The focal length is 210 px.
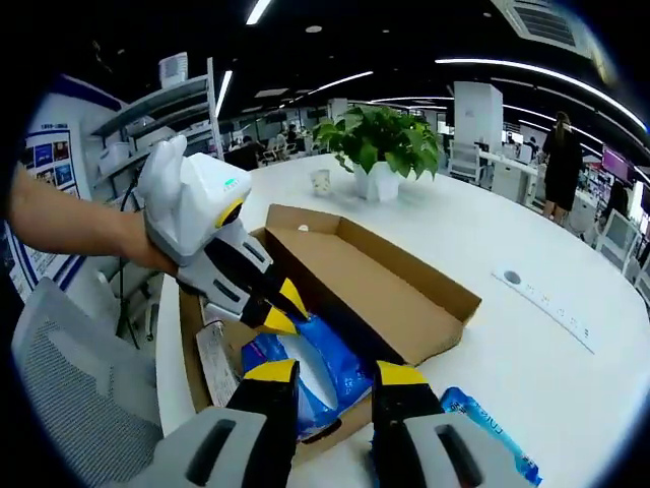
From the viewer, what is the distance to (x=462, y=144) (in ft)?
7.680

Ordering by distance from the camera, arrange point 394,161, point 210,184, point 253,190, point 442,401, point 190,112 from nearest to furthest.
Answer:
1. point 210,184
2. point 442,401
3. point 394,161
4. point 253,190
5. point 190,112

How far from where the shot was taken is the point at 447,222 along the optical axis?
1.646ft

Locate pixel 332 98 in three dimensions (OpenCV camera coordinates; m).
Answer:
(-0.066, -4.904, 5.069)

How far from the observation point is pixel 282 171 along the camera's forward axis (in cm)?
118.5

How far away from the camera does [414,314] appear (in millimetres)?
215

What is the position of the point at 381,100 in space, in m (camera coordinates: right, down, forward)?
(1.346, -4.680, 4.822)

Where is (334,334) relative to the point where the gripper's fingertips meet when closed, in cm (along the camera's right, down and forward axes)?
(-1.1, 1.5, 7.2)

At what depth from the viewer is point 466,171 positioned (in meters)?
2.424

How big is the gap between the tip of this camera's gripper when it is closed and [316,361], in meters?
0.068

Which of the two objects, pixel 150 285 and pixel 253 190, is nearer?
pixel 253 190

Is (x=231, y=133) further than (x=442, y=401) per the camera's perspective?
Yes

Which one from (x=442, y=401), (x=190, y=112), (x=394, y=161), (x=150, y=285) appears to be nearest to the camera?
(x=442, y=401)

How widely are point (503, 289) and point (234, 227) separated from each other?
0.413 meters

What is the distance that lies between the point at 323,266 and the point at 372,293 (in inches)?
2.56

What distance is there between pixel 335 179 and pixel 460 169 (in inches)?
101.82

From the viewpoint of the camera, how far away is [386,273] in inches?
12.16

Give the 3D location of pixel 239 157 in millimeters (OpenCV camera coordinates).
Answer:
(-1173, -1286, 2224)

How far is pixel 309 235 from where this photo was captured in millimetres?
363

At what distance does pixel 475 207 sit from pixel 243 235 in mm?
695

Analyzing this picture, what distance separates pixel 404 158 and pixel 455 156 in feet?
9.264

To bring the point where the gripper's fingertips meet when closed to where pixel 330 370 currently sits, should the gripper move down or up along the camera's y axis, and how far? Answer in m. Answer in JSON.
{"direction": "down", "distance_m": 0.037}

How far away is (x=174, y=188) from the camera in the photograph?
0.312 feet

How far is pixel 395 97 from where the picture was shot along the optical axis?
4.546m

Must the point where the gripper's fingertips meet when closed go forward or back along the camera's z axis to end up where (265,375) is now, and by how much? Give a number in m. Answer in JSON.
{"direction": "back", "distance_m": 0.040}

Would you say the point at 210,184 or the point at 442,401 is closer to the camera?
the point at 210,184

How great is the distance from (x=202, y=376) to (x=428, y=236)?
1.553ft
